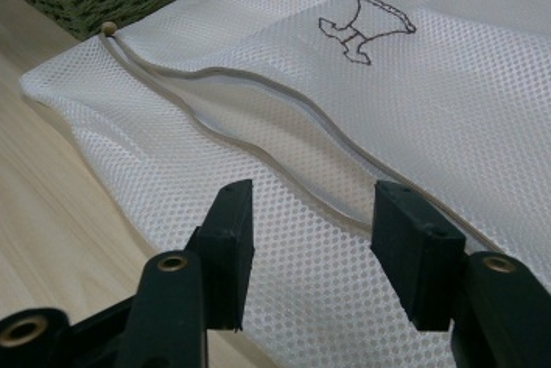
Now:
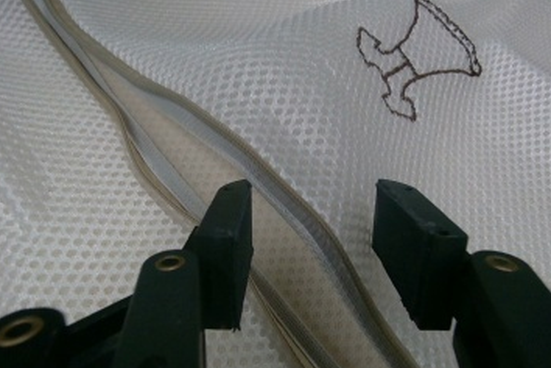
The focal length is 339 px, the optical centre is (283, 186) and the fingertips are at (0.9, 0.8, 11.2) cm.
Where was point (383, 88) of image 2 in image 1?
[343, 48]
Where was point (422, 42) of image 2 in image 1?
[366, 20]
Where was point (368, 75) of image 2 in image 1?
[330, 42]
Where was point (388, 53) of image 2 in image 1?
[342, 29]
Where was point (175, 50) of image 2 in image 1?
[206, 57]
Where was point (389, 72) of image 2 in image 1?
[346, 39]
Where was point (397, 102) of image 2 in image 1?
[355, 55]
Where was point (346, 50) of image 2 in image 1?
[312, 30]
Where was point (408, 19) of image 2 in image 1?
[353, 8]
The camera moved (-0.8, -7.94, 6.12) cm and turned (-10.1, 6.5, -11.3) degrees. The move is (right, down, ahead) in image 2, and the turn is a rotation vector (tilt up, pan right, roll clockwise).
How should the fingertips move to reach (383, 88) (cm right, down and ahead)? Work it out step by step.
In image 1: (343, 48)
Lens distortion: small
Without the rotation = (343, 48) rotated by (10.1, -6.5, 11.3) degrees = (341, -12)
Shift in y = -12 − 88 = -100 px
Pixels from centre = -12 − 186 = -198 px
Depth = (focal length × move down − pixels from centre × move ahead) ÷ shift = (339 × (-7.94) − (-198) × 6.12) ÷ (-100) = (-2691.66 − (-1211.76)) ÷ (-100) = -1479.9 ÷ (-100) = 14.8 cm
Right of the camera = (x − centre x) × depth ÷ focal length = (383 − 283) × 14.8 ÷ 339 = 4.4 cm
Down from the camera = (y − centre y) × depth ÷ focal length = (88 − 186) × 14.8 ÷ 339 = -4.3 cm
From the fingertips = (right, down, depth) − fingertips = (4.4, -4.3, 14.8) − (0.9, 0.8, 11.2) = (3.5, -5.1, 3.6) cm
Between the fingers? no
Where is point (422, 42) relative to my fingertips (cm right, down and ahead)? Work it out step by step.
In image 1: (366, 20)
Lens distortion: small
Without the rotation = (366, 20) rotated by (10.1, -6.5, 11.3) degrees = (372, -37)
Shift in y = -37 − 42 = -79 px
Pixels from centre = -37 − 186 = -223 px
Depth = (focal length × move down − pixels from centre × move ahead) ÷ shift = (339 × (-7.94) − (-223) × 6.12) ÷ (-79) = (-2691.66 − (-1364.76)) ÷ (-79) = -1326.9 ÷ (-79) = 16.8 cm
Right of the camera = (x − centre x) × depth ÷ focal length = (422 − 283) × 16.8 ÷ 339 = 6.9 cm
Down from the camera = (y − centre y) × depth ÷ focal length = (42 − 186) × 16.8 ÷ 339 = -7.1 cm
From the fingertips = (right, down, depth) − fingertips = (6.9, -7.1, 16.8) − (0.9, 0.8, 11.2) = (6.0, -7.9, 5.6) cm
Between the fingers? no
